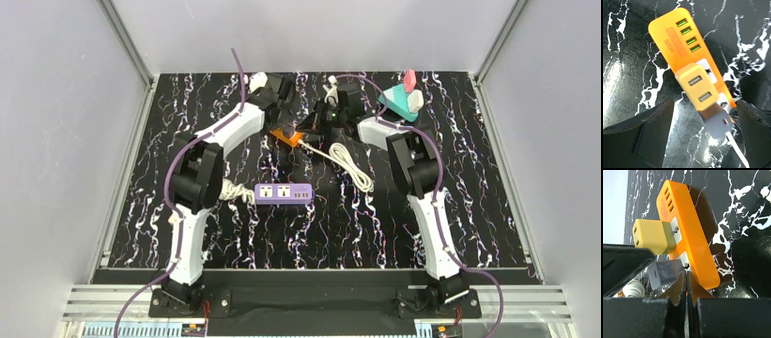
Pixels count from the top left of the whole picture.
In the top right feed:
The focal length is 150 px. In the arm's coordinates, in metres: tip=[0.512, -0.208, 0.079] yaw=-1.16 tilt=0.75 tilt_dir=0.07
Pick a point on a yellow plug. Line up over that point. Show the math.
Yellow plug: at (698, 87)
Spot straight below the gripper: (705, 104)
Offset right in the image ≈ -0.010 m
Offset up in the image ≈ 0.020 m
Image right, in the arm's axes = (cos(yaw), sin(yaw)) = (cos(-1.16), sin(-1.16)) = (0.399, -0.917)
Image up, in the arm's axes = (-sin(yaw), cos(yaw)) = (0.917, 0.399)
Move = offset right × image right + offset up × image up = -0.010 × (0.399, -0.917) + 0.020 × (0.917, 0.399) = (0.014, 0.017) m
Target = tip + move = (0.512, -0.208) + (0.014, 0.017) = (0.526, -0.191) m
Distance to move = √(0.014² + 0.017²) = 0.022 m
Lined up before the move (within 0.02 m)? 0.022 ≥ 0.02, so no
